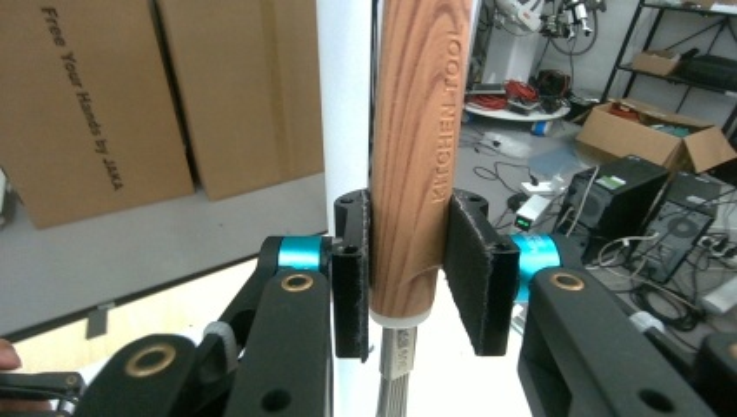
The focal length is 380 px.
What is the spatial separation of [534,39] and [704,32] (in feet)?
3.310

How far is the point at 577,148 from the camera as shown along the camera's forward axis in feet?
7.996

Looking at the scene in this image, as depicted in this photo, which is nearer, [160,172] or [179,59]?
[179,59]

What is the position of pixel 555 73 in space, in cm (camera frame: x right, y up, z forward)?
(137.4, 98.4, 275.8)

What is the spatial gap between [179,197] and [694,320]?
6.943 feet

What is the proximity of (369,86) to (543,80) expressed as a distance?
306.2 centimetres

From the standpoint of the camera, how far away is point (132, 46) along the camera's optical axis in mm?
1380

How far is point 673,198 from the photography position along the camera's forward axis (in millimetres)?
1319

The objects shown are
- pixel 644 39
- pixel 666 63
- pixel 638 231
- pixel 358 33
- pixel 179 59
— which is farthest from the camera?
pixel 644 39

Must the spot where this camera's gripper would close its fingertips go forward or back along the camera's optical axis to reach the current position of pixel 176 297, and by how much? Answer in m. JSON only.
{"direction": "forward", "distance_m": 0.393}

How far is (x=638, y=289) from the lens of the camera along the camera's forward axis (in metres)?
1.425

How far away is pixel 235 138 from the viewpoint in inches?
65.61

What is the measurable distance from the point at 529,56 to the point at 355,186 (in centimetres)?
293.0

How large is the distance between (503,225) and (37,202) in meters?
1.920

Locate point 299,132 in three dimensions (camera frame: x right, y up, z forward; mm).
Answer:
(-332, 365, 1840)

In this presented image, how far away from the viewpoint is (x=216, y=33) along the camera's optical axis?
1425 mm

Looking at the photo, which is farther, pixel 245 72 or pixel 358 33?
pixel 245 72

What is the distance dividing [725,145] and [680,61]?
1.967ft

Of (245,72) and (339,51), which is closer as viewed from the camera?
(339,51)

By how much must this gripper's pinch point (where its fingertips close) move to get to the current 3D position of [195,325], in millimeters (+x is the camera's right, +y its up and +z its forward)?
(-219, -137, 346)

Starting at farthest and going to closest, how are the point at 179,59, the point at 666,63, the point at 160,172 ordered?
the point at 666,63 → the point at 160,172 → the point at 179,59

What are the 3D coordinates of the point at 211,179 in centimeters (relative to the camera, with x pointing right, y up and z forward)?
(-70.5, 12.6, 169.6)

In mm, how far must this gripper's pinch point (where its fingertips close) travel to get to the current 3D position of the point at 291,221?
1585

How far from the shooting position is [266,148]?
1.779 metres

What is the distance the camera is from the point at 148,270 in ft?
4.525

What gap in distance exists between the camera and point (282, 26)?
1.552 meters

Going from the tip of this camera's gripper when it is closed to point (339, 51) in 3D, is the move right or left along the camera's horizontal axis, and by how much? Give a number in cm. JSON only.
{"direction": "left", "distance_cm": 2.1}
